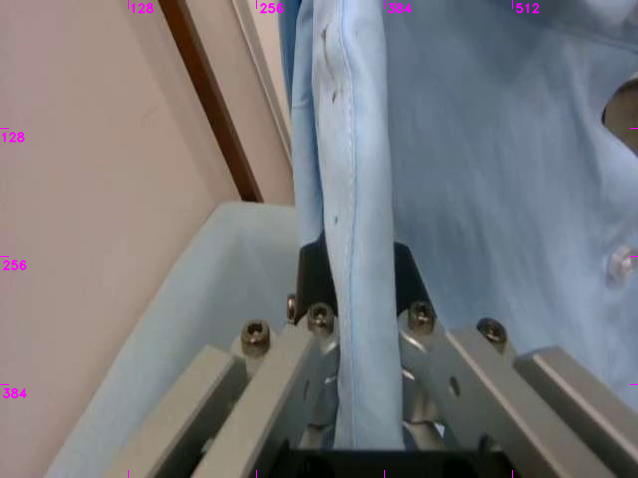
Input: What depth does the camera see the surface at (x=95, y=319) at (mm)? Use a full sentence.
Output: The distance between the lens and the surface at (x=95, y=319) is 500 millimetres.
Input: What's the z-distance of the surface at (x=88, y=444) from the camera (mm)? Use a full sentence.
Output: The estimated depth of the surface at (x=88, y=444) from the camera is 423 millimetres.
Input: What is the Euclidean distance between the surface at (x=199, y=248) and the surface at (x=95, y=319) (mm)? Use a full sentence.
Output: Going straight from the surface at (x=199, y=248) to the surface at (x=95, y=319) covers 198 millimetres.
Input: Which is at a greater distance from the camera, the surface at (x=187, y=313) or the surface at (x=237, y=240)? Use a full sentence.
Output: Of the two, the surface at (x=187, y=313) and the surface at (x=237, y=240), the farther is the surface at (x=237, y=240).
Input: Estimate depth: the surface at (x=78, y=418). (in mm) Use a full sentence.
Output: From the look of it, the surface at (x=78, y=418) is 460 millimetres from the camera.
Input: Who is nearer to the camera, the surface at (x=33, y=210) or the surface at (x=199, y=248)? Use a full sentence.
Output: Measured from the camera, the closer of the surface at (x=33, y=210) and the surface at (x=199, y=248) is the surface at (x=33, y=210).
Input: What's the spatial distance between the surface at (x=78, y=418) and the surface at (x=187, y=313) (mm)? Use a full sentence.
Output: A straight line from the surface at (x=78, y=418) to the surface at (x=187, y=313) would be 182 millimetres long.
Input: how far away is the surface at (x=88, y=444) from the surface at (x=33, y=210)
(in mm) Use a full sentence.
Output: The vector from the surface at (x=33, y=210) to the surface at (x=88, y=444) has a length of 251 millimetres.
